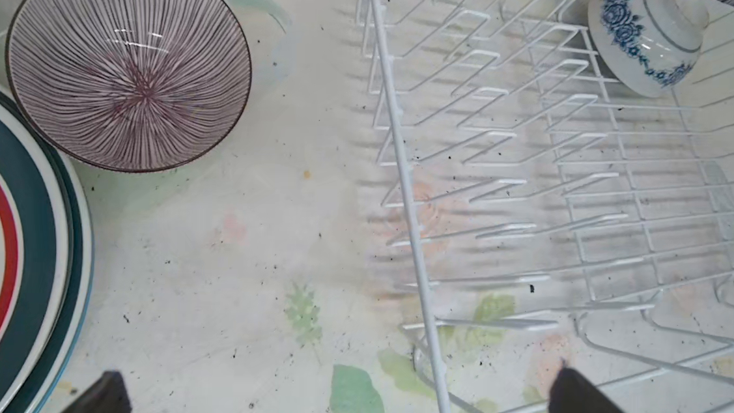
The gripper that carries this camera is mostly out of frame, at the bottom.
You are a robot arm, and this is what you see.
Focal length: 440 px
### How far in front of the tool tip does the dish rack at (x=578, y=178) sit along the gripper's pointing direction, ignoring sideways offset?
279 mm

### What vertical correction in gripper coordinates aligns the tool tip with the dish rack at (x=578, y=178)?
112 mm down

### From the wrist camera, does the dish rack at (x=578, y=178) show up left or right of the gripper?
right

